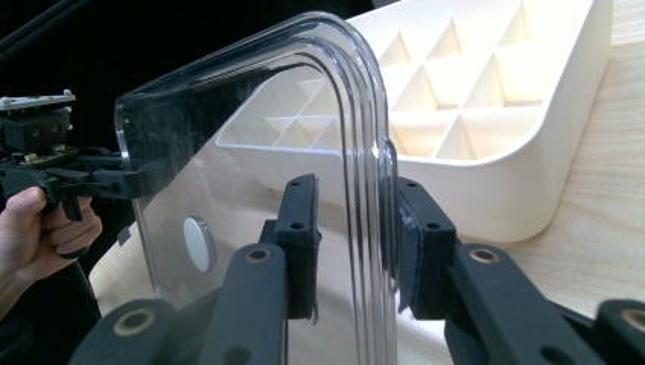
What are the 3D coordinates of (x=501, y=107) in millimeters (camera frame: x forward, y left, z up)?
(250, -136, 57)

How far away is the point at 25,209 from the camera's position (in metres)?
0.277

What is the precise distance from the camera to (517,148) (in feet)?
0.434

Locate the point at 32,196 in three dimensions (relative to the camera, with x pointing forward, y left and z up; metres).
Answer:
(0.276, 0.243, -0.013)

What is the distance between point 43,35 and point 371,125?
1318mm

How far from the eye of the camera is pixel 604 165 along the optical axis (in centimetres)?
18.8

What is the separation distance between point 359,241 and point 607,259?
144 mm

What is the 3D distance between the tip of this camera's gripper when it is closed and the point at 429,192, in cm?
8.3

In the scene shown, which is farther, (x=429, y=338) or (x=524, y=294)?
(x=429, y=338)

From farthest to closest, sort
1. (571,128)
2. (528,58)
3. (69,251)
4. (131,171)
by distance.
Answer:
(69,251) > (131,171) > (528,58) > (571,128)

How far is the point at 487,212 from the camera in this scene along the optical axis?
168 millimetres

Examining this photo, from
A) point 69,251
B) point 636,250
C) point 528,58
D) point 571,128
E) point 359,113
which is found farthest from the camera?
point 69,251

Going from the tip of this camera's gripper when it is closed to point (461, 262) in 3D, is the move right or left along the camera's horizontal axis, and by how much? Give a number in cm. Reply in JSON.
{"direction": "right", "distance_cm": 2.1}

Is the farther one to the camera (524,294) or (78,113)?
(78,113)

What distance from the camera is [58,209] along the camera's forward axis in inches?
12.01

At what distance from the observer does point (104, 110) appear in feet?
3.655

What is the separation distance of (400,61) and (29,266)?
422 mm

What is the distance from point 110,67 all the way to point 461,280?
1351 mm

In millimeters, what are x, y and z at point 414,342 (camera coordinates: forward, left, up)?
(179, -50, -88)

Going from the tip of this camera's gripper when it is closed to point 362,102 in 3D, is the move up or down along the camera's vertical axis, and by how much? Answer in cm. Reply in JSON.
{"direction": "up", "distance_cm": 2.8}

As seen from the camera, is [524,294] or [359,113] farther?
[359,113]

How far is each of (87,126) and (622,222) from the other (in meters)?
1.322

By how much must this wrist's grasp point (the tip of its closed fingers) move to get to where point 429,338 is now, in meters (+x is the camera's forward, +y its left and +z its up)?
(0.064, -0.049, -0.077)

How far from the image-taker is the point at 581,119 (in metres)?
0.195

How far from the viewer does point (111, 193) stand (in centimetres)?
28.9

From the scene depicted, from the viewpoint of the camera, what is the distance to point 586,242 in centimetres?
16.7

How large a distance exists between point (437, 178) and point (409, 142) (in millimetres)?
90
